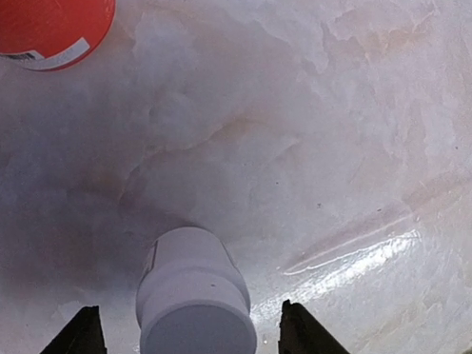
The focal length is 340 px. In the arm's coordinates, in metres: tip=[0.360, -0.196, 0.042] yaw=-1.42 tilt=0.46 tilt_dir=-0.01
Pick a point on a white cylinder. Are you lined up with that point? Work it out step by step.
White cylinder: at (198, 336)
Spot straight below the gripper: (191, 322)
Gap right in the picture ≈ 0.000 m
Gap up in the picture ≈ 0.010 m (measured parallel to the ground, though from here the point appears below the landing spot)
Picture right, in the arm's axes = (cos(yaw), sin(yaw)) = (cos(-1.42), sin(-1.42)) = (0.150, -0.989)
Picture up, in the arm's axes = (-sin(yaw), cos(yaw)) = (0.989, 0.150)
Move = gap right × picture right + gap up × picture up = 0.000 × (0.150, -0.989) + 0.010 × (0.989, 0.150) = (0.010, 0.002) m
New position = tip + move = (0.360, -0.196) + (0.010, 0.002) = (0.370, -0.194) m
Length of the move = √(0.010² + 0.002²) = 0.010 m
Lined up (within 0.02 m)? 0.010 < 0.02, so yes
